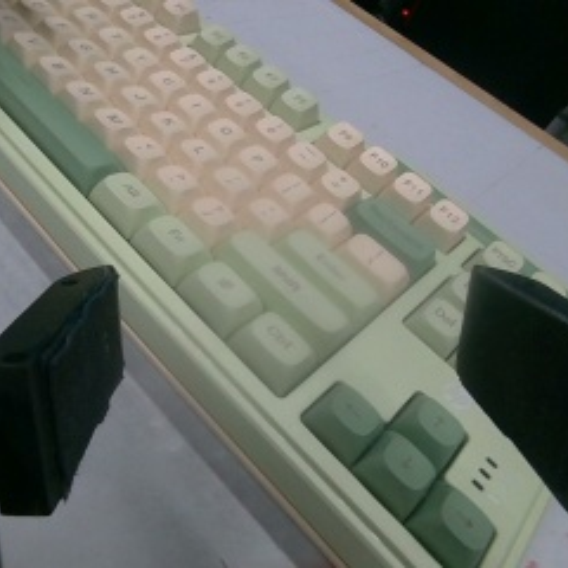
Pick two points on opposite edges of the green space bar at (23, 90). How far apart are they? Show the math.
Real span: about 1.7 cm
Edges: (3, 109), (36, 79)
Span in pixels = sqrt((36 - 3)^2 + (109 - 79)^2) = 45 px
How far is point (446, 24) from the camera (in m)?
1.65
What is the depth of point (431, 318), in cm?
17.5
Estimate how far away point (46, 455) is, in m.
0.07
